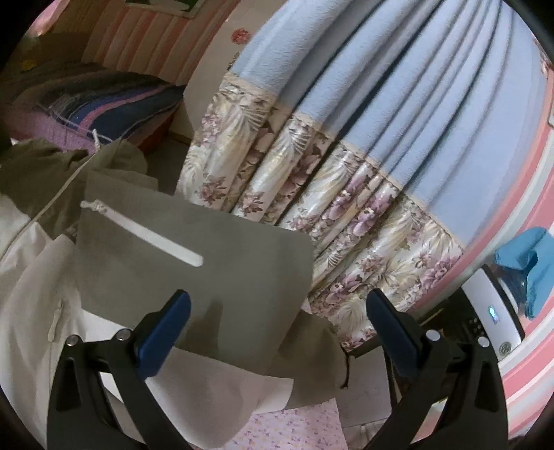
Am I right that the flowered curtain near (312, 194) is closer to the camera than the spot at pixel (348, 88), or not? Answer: nope
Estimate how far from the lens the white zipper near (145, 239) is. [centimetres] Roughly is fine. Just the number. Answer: 17
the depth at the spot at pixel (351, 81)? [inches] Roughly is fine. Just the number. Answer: 11
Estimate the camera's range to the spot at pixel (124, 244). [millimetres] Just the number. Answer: 156
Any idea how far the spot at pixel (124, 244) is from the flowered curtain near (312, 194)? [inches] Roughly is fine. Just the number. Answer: 14
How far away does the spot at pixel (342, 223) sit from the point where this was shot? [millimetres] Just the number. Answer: 473
